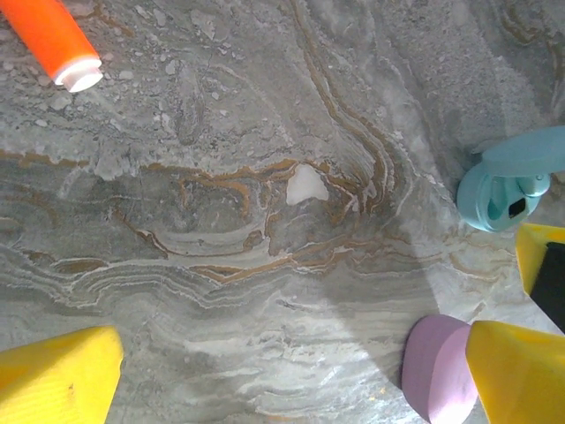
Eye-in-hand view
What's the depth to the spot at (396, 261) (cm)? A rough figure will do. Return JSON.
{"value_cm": 19}
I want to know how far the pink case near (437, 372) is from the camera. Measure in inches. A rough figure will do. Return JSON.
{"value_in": 7}
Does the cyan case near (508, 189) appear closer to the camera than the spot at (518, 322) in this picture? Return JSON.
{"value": true}
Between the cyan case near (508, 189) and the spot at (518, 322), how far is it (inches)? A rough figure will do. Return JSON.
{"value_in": 4}
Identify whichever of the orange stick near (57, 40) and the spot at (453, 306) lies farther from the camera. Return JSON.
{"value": "spot at (453, 306)"}
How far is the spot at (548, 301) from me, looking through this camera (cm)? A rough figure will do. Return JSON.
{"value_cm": 18}
